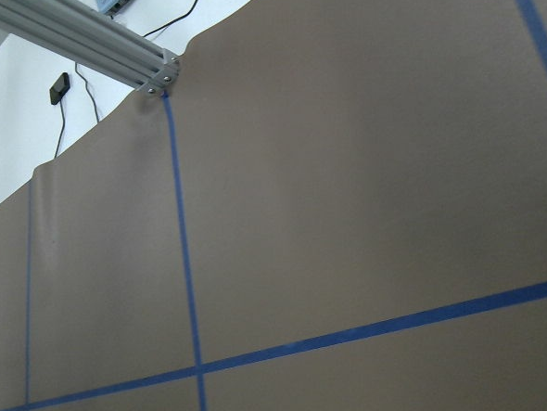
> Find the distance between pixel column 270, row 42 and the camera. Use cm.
48.7 cm
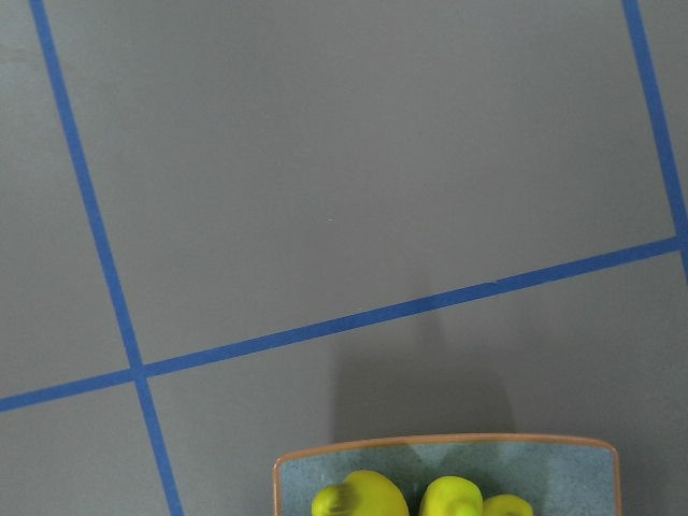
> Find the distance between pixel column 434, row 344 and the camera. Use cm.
36.1 cm
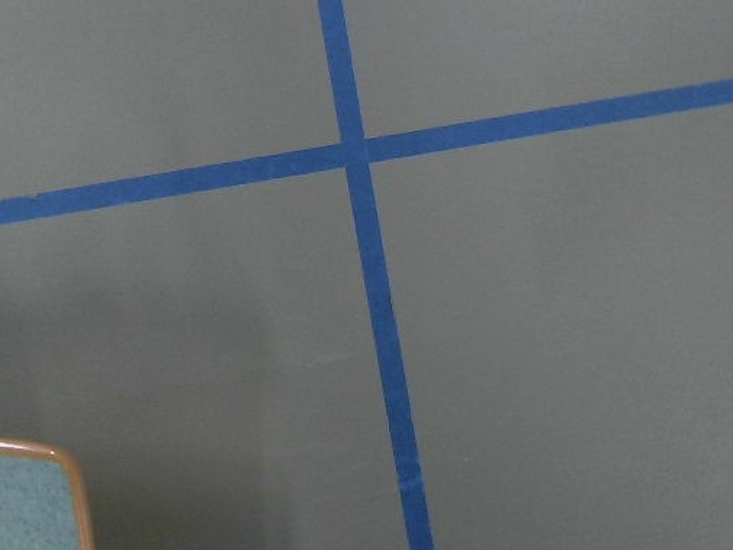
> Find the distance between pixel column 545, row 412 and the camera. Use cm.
27.8 cm
